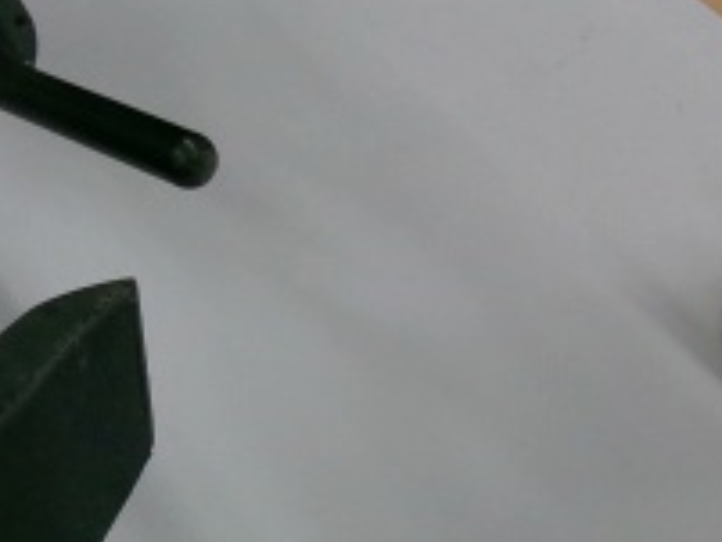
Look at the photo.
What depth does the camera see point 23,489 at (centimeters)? 7.0 cm
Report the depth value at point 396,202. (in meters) 0.307 m
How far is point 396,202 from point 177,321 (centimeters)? 9.8 cm
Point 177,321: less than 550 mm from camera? Yep
